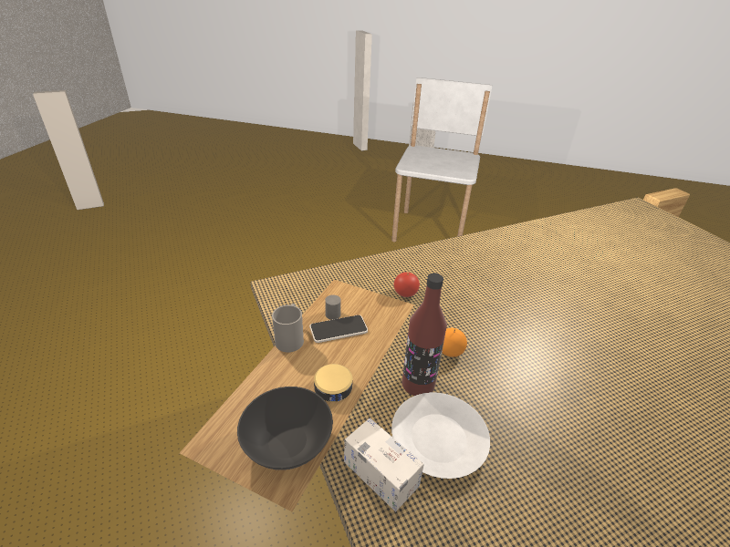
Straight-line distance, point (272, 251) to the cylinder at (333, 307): 1494 mm.
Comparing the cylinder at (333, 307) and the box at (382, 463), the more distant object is the cylinder.
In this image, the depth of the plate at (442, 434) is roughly 910 mm.
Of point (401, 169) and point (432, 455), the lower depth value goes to point (432, 455).
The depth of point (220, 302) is 2184 mm.
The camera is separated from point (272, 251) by 2566 mm.
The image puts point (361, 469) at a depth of 813 mm.
